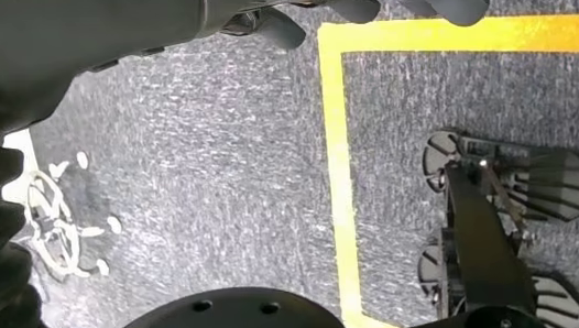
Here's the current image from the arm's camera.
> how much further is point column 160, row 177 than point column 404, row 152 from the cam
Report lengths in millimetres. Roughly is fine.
447
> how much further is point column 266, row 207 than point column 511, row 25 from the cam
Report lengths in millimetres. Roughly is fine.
414
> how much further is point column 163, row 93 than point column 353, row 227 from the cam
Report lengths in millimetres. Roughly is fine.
225
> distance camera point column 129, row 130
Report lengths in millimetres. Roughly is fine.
1232
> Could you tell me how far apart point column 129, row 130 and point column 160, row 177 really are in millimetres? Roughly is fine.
143
